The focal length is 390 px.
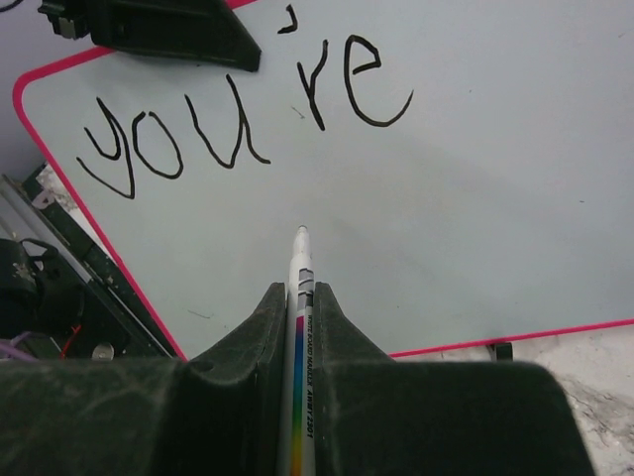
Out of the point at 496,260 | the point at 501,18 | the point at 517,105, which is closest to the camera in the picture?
the point at 501,18

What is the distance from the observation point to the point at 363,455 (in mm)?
32

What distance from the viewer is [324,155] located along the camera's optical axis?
250 millimetres

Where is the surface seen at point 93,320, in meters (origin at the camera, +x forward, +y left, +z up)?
(0.472, 0.277, -0.099)

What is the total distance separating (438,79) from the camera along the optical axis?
8.82 inches

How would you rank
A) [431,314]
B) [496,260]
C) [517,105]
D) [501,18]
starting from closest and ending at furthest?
[501,18] < [517,105] < [496,260] < [431,314]

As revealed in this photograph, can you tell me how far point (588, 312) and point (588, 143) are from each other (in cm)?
14.9

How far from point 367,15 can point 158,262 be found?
0.227 meters

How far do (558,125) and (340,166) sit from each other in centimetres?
13.6

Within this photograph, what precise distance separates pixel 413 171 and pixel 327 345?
7.48 inches

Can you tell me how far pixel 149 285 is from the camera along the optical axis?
31.9cm

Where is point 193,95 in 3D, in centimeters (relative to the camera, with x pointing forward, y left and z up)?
(23.5, 7.7, 8.8)

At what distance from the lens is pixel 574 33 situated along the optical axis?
21.1 centimetres

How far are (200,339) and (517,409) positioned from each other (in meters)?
0.353

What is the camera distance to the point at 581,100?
0.228m

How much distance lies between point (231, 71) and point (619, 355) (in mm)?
375

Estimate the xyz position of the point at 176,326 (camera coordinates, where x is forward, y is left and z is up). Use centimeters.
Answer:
(34.7, 12.8, -7.7)

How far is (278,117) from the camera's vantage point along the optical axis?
0.781 ft

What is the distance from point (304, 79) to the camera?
0.745 ft

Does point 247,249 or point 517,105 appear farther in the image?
point 247,249

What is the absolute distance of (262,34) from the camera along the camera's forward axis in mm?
219

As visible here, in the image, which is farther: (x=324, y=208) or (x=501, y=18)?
(x=324, y=208)

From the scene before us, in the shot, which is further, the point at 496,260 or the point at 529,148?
the point at 496,260
